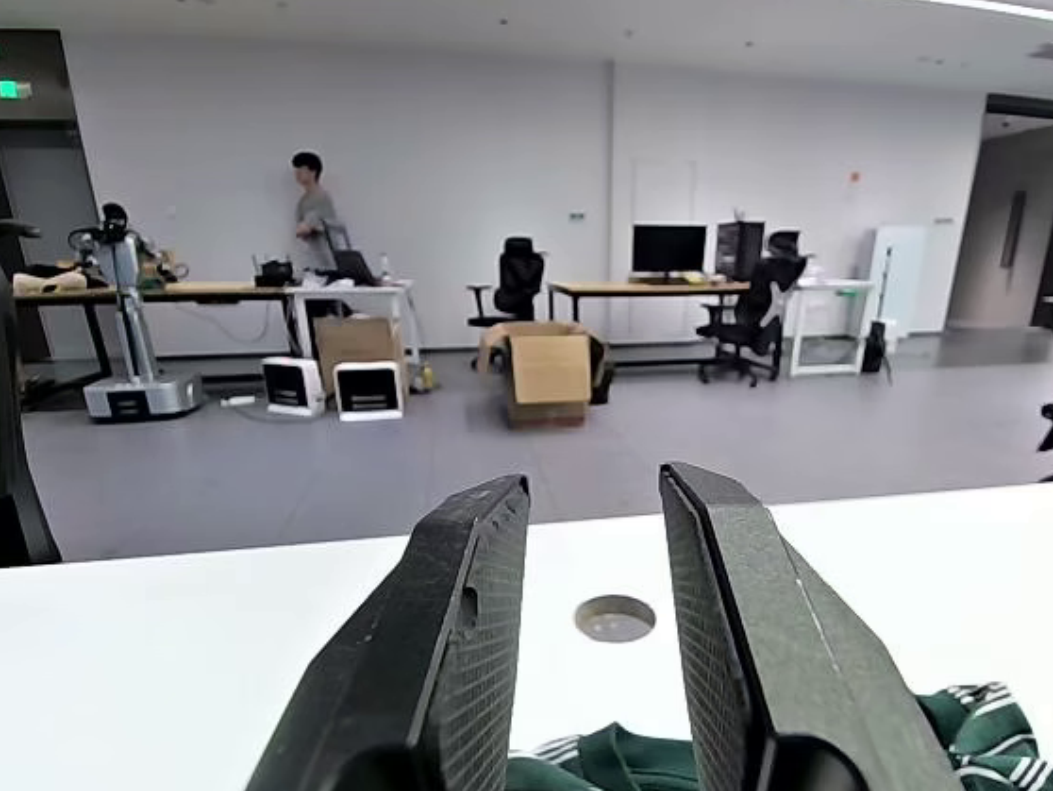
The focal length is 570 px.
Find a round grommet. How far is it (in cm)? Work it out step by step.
Pixel: (614, 618)
Opposite edges: (572, 619), (655, 619)
Size in pixels = 655 - 572 = 83 px
Actual size ≈ 5.7 cm
Depth = focal length * actual size / size in pixels = 570 * 5.7 / 83 = 39.1 cm
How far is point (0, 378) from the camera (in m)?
0.758
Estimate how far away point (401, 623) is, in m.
0.061
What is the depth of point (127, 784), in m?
0.278
